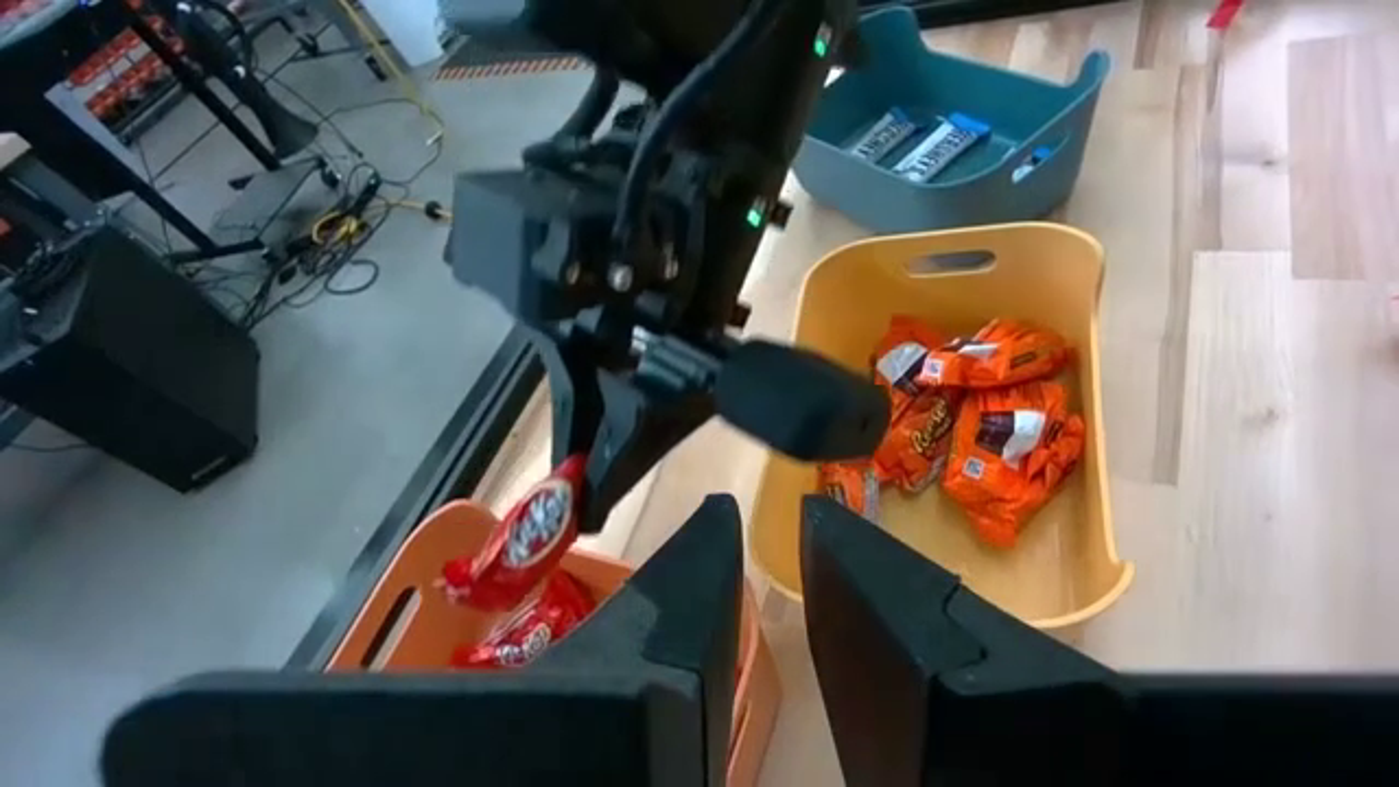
Which object has less sideways clearance from the picture's left border, the orange packet at (1017, 436) or the red candy at (492, 578)?
1. the orange packet
2. the red candy
Answer: 2.
Pushing the orange packet at (1017, 436) rightward: does that bring it nearer the image centre?
1. yes
2. no
Answer: 2.
